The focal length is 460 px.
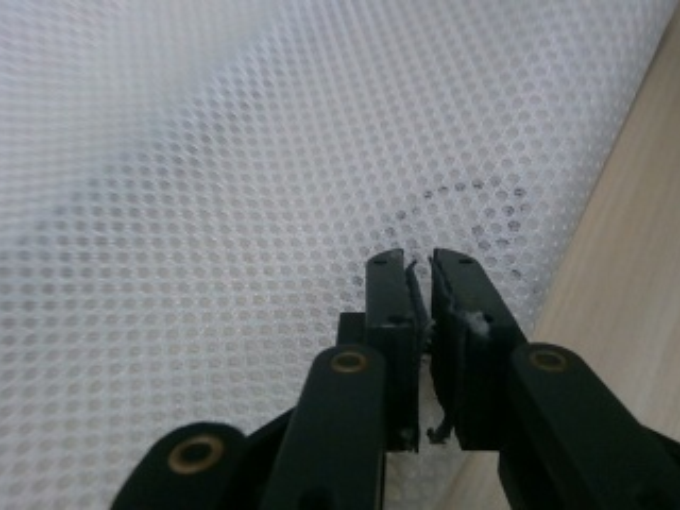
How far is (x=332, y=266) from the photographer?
0.379ft

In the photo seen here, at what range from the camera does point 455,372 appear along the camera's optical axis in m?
0.076

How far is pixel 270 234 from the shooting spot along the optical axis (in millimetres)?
123

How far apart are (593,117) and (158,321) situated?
0.118 meters

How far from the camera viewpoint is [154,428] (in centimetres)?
10.0

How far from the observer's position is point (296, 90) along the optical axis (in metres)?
0.151

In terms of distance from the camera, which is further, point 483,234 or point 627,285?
point 627,285

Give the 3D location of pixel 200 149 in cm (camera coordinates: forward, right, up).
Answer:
(13.8, -4.0, 3.1)

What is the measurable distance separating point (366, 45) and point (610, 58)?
0.246 feet

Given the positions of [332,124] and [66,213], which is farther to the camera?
[332,124]

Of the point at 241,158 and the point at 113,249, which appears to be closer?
the point at 113,249

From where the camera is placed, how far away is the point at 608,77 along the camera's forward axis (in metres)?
0.115

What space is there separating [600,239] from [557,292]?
0.024m

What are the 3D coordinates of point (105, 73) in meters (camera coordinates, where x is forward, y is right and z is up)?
(0.154, -0.074, 0.058)

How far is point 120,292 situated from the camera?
0.363 ft

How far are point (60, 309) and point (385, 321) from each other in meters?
0.076

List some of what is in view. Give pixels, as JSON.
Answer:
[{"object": "mesh cloth", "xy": [198, 160]}]

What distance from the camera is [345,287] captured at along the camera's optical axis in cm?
11.1
